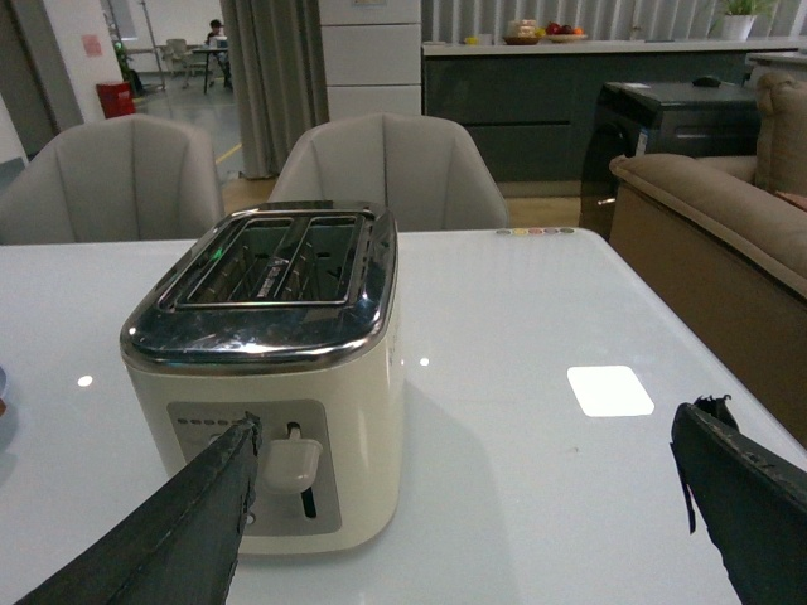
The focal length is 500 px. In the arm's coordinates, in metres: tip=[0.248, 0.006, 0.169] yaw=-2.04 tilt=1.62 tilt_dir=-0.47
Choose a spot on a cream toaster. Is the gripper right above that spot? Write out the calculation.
Cream toaster: at (272, 377)
Spot straight below the gripper: below the picture
Gap right in the picture ≈ -0.076 m
Gap up in the picture ≈ 0.126 m
Picture right, in the arm's axes = (cos(yaw), sin(yaw)) = (cos(-2.04), sin(-2.04)) = (-0.452, -0.892)
Picture up, in the arm's axes = (-sin(yaw), cos(yaw)) = (0.892, -0.452)
Move = gap right × picture right + gap up × picture up = -0.076 × (-0.452, -0.892) + 0.126 × (0.892, -0.452) = (0.147, 0.011) m
New position = tip + move = (0.248, 0.006) + (0.147, 0.011) = (0.395, 0.017) m
Length of the move = √(0.147² + 0.011²) = 0.147 m
Lined up (within 0.02 m)? 0.147 ≥ 0.02, so no
